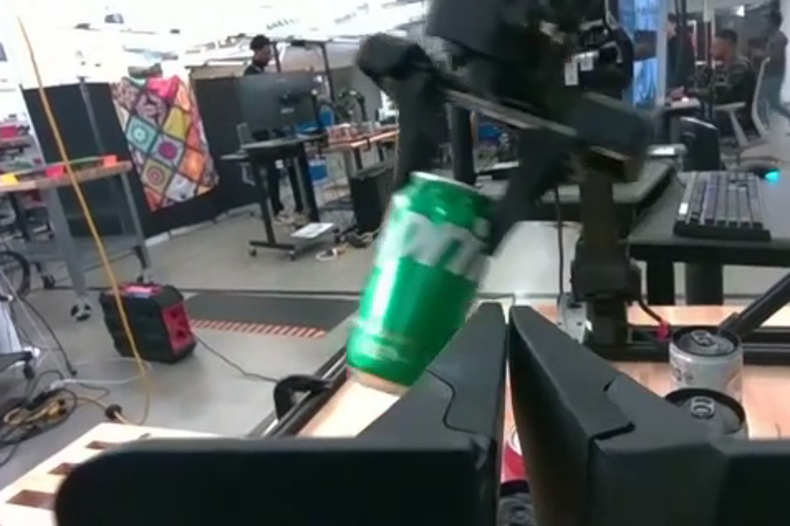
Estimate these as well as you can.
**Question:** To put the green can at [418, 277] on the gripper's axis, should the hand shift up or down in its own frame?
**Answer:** down

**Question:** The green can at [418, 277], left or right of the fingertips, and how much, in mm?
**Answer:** left 31 millimetres

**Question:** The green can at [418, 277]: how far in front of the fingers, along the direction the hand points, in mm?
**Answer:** 166 millimetres

